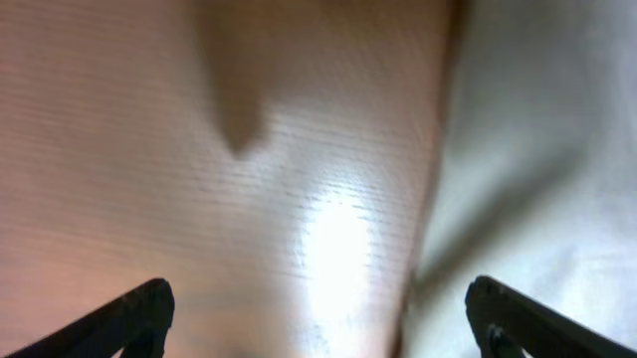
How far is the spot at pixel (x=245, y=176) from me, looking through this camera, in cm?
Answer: About 14.0 centimeters.
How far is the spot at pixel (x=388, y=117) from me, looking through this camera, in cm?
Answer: About 12.6 centimeters.
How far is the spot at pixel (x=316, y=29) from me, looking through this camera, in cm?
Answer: About 11.1 centimeters.
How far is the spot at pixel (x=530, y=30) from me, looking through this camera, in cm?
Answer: About 10.9 centimeters.
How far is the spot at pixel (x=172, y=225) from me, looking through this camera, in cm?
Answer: About 15.4 centimeters.
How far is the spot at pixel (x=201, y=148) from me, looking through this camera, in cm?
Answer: About 13.4 centimeters.
